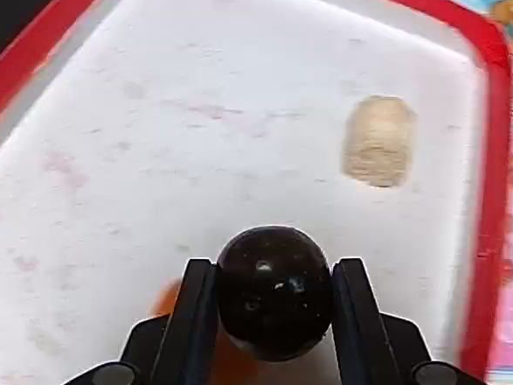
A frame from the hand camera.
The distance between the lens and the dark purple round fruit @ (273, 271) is 10.9 cm.
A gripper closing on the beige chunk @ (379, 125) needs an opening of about 2.6 cm.
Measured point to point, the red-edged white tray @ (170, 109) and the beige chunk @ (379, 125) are 8.9 cm apart.
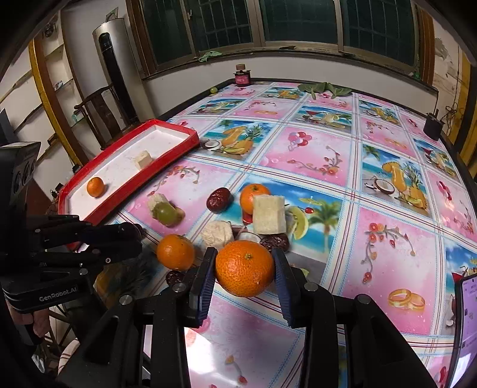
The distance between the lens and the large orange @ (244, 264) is 9.8 cm.
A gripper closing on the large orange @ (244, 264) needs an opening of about 3.5 cm.
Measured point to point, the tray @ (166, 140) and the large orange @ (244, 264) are 34.4 cm apart.
